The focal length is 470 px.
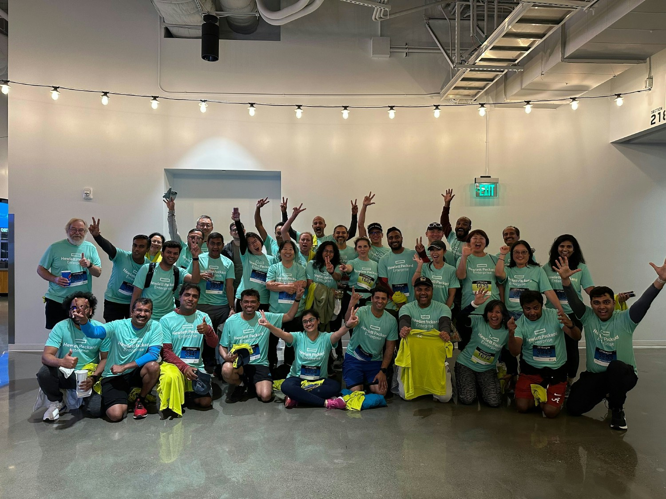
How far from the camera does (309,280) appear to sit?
16.2ft

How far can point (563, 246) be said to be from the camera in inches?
179

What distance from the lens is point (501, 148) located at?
693cm

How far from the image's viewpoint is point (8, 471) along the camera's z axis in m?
2.94

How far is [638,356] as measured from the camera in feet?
20.4

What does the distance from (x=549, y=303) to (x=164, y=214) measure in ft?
16.8

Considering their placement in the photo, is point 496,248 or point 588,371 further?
point 496,248

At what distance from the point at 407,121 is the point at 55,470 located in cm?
585

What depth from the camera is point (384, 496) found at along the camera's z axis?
2674 mm

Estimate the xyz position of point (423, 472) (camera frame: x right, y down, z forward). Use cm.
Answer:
(57, 140, 296)

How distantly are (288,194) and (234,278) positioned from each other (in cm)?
203

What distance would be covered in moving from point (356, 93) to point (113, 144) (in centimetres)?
350

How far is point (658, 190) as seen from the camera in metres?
6.85

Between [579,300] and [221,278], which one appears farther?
[221,278]

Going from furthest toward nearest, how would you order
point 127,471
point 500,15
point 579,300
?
point 500,15, point 579,300, point 127,471

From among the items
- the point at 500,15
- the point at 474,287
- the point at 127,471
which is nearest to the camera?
the point at 127,471

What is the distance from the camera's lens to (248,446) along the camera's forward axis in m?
3.31

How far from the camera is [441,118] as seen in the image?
692 centimetres

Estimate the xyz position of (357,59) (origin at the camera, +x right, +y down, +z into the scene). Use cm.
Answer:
(36, -277, 688)

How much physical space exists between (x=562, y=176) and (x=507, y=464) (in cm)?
508

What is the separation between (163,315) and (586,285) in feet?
13.5

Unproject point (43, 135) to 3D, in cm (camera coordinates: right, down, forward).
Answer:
(-391, -155, 639)
